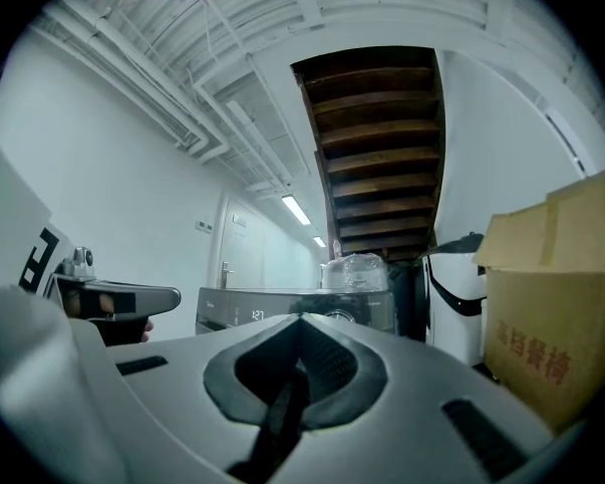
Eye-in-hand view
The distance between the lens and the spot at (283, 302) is 0.30 metres.
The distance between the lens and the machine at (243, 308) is 0.34 metres.
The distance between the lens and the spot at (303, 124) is 1.30 metres.
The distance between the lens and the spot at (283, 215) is 3.55 metres.
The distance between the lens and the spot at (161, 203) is 1.05 metres.
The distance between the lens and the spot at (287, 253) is 3.54 metres.
